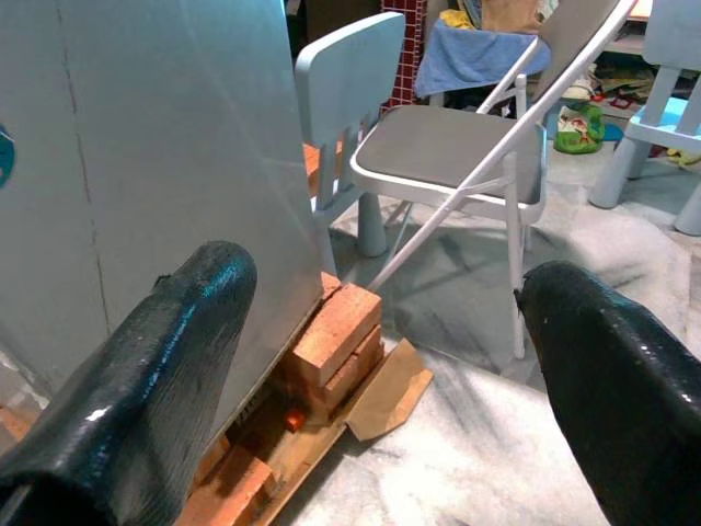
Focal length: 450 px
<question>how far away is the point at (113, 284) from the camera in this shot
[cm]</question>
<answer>41.7</answer>
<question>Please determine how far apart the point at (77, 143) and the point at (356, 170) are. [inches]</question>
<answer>20.8</answer>
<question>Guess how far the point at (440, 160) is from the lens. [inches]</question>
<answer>32.9</answer>
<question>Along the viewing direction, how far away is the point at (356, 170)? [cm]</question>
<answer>82.2</answer>
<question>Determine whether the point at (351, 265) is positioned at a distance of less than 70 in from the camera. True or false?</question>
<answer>True.</answer>
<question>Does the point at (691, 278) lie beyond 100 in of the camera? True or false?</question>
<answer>False.</answer>
